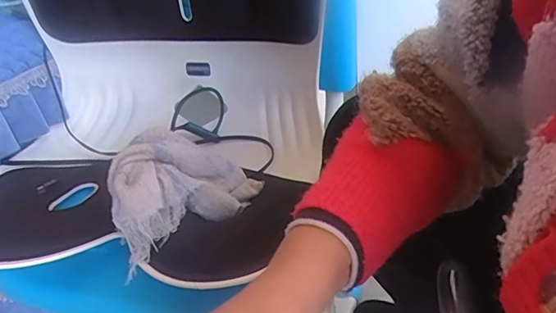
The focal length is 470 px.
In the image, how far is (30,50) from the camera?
617mm

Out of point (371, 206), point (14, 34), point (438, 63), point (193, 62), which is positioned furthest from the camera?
point (193, 62)

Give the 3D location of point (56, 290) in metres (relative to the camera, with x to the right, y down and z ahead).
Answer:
(-0.216, 0.131, 0.463)

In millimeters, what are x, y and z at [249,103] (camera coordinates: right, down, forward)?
(-40, -74, 663)

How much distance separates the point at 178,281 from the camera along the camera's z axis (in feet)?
1.331

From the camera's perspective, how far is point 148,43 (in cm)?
67.1

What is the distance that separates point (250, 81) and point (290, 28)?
91mm

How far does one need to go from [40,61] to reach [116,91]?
10.8 cm

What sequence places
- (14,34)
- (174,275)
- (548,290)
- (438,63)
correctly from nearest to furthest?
1. (548,290)
2. (438,63)
3. (174,275)
4. (14,34)

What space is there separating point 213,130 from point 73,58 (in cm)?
21.6

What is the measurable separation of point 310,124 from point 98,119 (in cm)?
31.3

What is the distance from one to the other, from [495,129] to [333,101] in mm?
370

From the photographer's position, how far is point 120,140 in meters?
0.699

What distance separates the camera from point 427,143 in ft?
1.063

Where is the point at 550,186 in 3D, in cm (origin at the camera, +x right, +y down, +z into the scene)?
(13.1, 1.4, 22.8)

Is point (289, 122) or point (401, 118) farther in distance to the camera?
point (289, 122)

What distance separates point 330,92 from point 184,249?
1.073 feet

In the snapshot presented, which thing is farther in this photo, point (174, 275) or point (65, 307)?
point (65, 307)

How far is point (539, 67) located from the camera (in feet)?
0.824

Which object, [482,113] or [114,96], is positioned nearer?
[482,113]

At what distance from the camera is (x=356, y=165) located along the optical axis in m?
0.321

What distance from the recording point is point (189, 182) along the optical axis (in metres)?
0.484

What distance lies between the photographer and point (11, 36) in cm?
59.3
